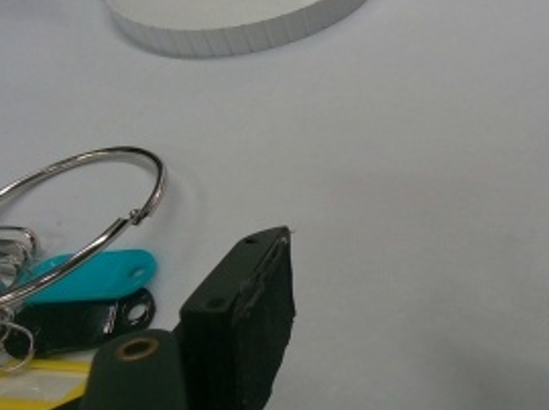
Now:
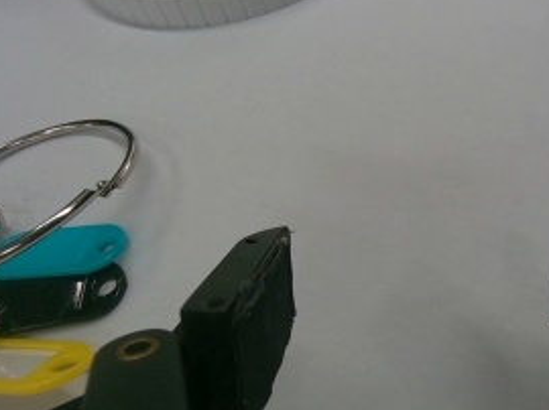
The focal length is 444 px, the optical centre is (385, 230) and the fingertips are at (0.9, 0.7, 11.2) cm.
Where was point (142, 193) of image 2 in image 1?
[169, 219]
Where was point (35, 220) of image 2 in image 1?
[68, 244]
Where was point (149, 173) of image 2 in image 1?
[176, 199]
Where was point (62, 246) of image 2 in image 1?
[94, 271]
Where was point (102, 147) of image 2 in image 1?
[132, 173]
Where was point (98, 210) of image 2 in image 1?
[130, 237]
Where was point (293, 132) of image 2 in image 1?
[312, 157]
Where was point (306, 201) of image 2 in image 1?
[320, 220]
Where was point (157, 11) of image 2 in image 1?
[184, 41]
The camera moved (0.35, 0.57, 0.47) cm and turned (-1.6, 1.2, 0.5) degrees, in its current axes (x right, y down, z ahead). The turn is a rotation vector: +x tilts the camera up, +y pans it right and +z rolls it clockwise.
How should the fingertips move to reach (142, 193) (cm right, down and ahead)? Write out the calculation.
Match in image 1: (169, 219)
Lens distortion: small
Corrected for the turn = (169, 219) rotated by (1.6, -1.2, -0.5) degrees = (157, 208)
Shift in x = 157 − 142 = 15 px
Pixels from centre = 157 − 385 = -228 px
Depth = (focal length × move right − pixels from centre × move ahead) / shift = (444 × 0.35 − (-228) × 0.47) / 15 = (155.4 − (-107.16)) / 15 = 262.56 / 15 = 17.5 cm
Right of the camera = (x − centre x) × depth / focal length = (142 − 385) × 17.5 / 444 = -9.6 cm
Down from the camera = (y − centre y) × depth / focal length = (193 − 230) × 17.5 / 444 = -1.5 cm
From the fingertips = (right, down, depth) − fingertips = (-9.6, -1.5, 17.5) − (0.9, 0.7, 11.2) = (-10.5, -2.2, 6.3) cm
Would the fingertips close on that exact spot? no
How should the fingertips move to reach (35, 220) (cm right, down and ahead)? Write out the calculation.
Match in image 1: (68, 244)
Lens distortion: small
Corrected for the turn = (68, 244) rotated by (1.6, -1.2, -0.5) degrees = (54, 235)
Shift in x = 54 − 35 = 19 px
Pixels from centre = 54 − 385 = -331 px
Depth = (focal length × move right − pixels from centre × move ahead) / shift = (444 × 0.35 − (-331) × 0.47) / 19 = (155.4 − (-155.57)) / 19 = 310.97 / 19 = 16.4 cm
Right of the camera ≈ -13.1 cm
Down from the camera ≈ -0.4 cm
From the fingertips = (right, down, depth) − fingertips = (-13.1, -0.4, 16.4) − (0.9, 0.7, 11.2) = (-14.0, -1.1, 5.2) cm
Would the fingertips close on that exact spot? no
